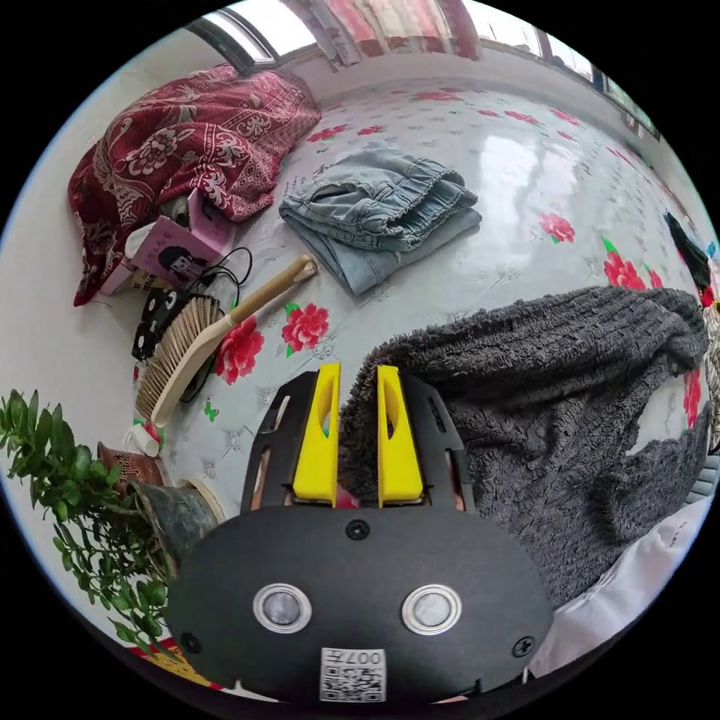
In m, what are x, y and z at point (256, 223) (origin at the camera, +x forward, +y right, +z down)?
(0.409, -0.258, -0.344)

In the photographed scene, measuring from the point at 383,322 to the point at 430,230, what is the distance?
5.65 inches

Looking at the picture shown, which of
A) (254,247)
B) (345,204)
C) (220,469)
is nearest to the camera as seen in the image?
(345,204)

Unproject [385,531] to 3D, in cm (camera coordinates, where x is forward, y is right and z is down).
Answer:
(4.5, 0.6, 4.4)

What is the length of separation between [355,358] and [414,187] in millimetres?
250

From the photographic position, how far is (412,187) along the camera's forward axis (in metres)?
0.222

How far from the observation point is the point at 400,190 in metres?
0.226

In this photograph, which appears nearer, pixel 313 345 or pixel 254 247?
pixel 313 345

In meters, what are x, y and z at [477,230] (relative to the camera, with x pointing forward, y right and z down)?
(0.254, 0.176, -0.204)

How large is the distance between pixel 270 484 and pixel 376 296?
26.2 cm

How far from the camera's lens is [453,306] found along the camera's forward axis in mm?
248

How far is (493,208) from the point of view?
0.251 meters

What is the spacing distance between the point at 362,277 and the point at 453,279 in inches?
4.81

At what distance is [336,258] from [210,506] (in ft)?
1.639

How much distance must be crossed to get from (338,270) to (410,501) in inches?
11.54

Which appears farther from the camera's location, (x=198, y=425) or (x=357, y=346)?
(x=198, y=425)

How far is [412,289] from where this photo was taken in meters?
0.267

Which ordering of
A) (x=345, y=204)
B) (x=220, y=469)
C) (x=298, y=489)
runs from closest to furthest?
(x=298, y=489)
(x=345, y=204)
(x=220, y=469)

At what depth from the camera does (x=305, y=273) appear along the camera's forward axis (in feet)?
0.992

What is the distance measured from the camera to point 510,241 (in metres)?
0.237

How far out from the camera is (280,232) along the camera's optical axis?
1.205ft

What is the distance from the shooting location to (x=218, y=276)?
410 millimetres
